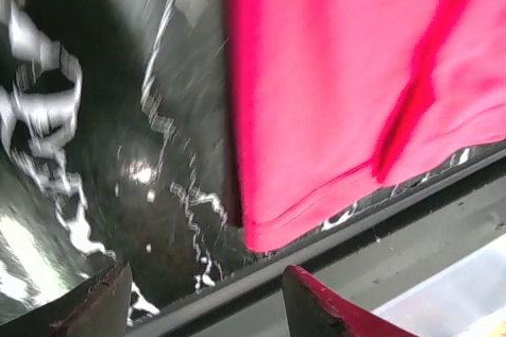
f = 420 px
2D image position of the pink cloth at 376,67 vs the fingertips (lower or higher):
higher
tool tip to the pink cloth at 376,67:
107 millimeters
